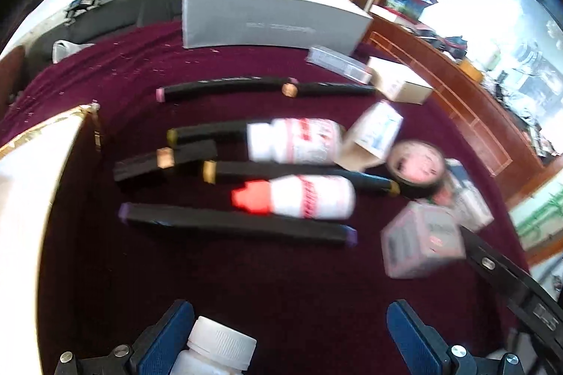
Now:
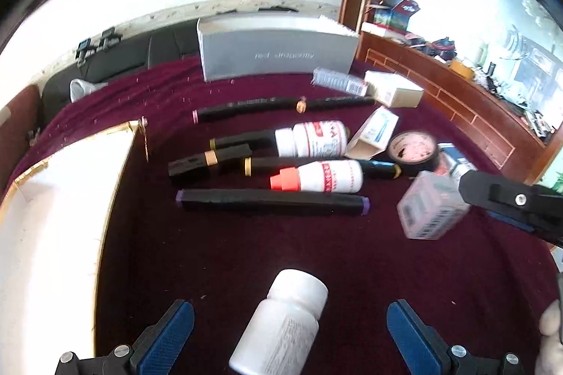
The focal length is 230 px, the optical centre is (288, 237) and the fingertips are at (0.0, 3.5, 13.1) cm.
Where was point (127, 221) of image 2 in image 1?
[67, 236]
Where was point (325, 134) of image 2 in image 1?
[312, 137]
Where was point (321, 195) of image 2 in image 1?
[297, 223]
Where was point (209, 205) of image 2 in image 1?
[158, 226]
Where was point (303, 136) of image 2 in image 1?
[284, 136]
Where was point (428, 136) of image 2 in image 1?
[435, 150]
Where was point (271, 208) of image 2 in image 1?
[234, 235]
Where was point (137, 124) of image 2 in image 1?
[87, 108]
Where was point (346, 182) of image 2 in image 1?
[330, 207]
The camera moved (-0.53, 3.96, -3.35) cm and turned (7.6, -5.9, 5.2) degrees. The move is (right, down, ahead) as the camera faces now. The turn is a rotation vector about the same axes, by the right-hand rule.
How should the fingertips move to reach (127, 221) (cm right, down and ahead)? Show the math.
Match in image 1: (67, 236)
Lens distortion: too large to triangulate
Depth by eye: about 14.0 cm
Right of the camera: about -11.9 cm
Down from the camera: about -1.2 cm
Offset = (right, down, depth) - fingertips = (-11.9, -1.2, 14.0) - (0.0, 3.5, 13.1) = (-11.9, -4.7, 0.9) cm
Would the fingertips close on that exact spot? no
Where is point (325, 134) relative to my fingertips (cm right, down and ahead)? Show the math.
Match in image 1: (312, 137)
Lens distortion: too large to triangulate
Depth by eye: about 18.4 cm
Right of the camera: about 3.2 cm
Down from the camera: about -9.0 cm
Offset = (right, down, depth) - fingertips = (3.2, -9.0, 18.4) - (0.0, 3.5, 13.1) = (3.2, -12.5, 5.3) cm
Would the fingertips close on that exact spot? no
